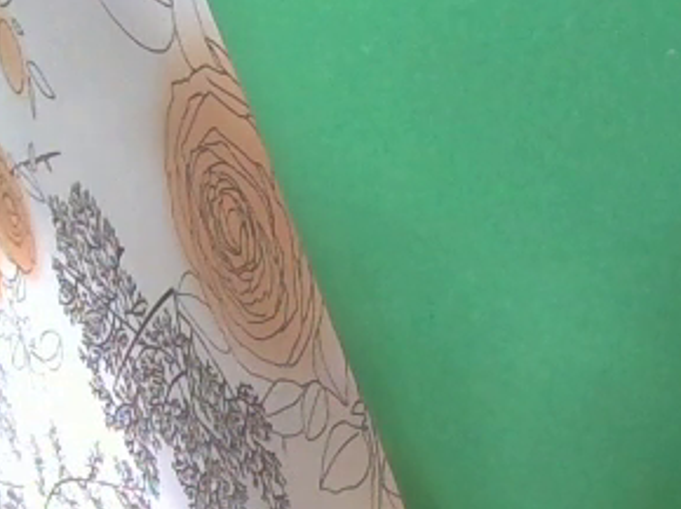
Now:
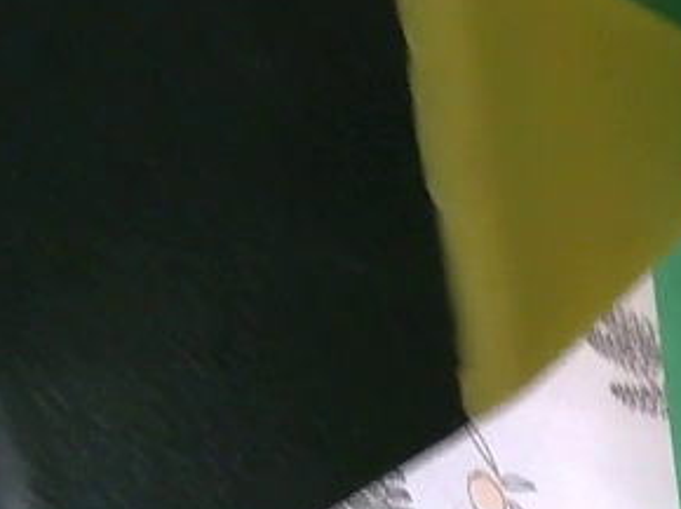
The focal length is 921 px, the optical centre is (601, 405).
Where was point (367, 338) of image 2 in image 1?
out of view
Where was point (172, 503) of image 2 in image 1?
out of view
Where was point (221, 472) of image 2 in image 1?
out of view
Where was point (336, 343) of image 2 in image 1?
out of view
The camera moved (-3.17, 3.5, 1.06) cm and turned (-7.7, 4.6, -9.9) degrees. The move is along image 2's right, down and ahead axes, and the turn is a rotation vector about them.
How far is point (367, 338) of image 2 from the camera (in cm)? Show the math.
In image 1: out of view, so can't triangulate
Estimated depth ≈ 6.3 cm
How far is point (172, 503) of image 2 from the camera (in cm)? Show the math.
In image 1: out of view, so can't triangulate
Estimated depth ≈ 6.2 cm
